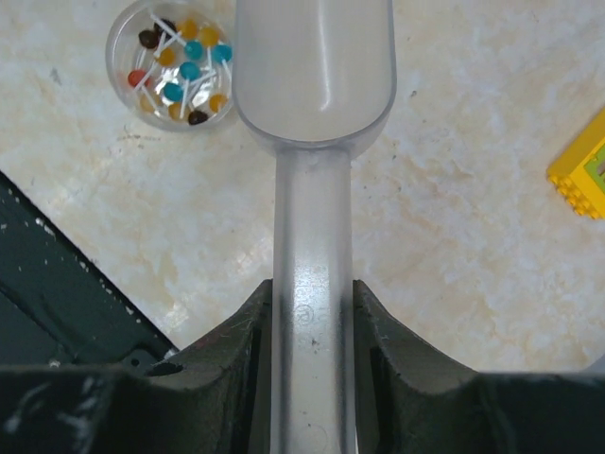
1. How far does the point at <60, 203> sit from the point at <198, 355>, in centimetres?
30.7 cm
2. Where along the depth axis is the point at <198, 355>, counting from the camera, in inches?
3.2 in
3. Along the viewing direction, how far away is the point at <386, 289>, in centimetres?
38.9 cm
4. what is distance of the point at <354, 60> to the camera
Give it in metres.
0.136 m
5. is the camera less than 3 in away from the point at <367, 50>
nope
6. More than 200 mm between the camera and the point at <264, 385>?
nope
